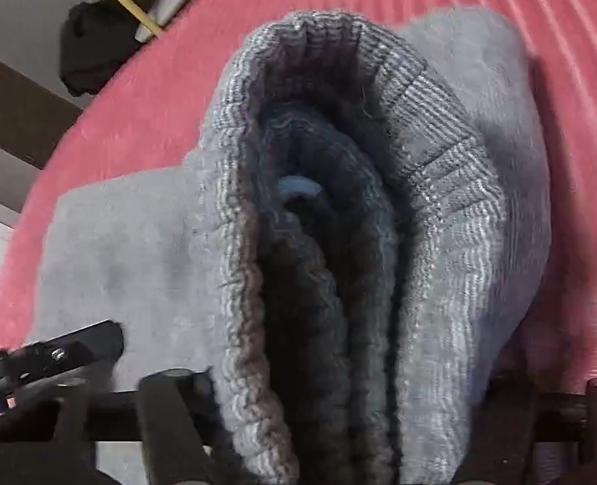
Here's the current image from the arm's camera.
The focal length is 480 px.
Estimate how far from the lens pixel [120, 122] is. (Unit: inches) No need to be exact. Leave out the unit.
22
Assess if pixel [560, 288] is at a larger distance from the camera than pixel [250, 134]. (yes/no)
Yes.
the depth at pixel [34, 45] in inches? No need to be exact. Leave out the unit.
81
Would you say pixel [232, 311] lies more than 5 in from where the camera is? (yes/no)
No.
Does pixel [496, 385] sit beyond the 7 in mark from the camera? (yes/no)
No.
What's the range from the camera to pixel [497, 289] in inches? No need to be exact. Leave out the unit.
3
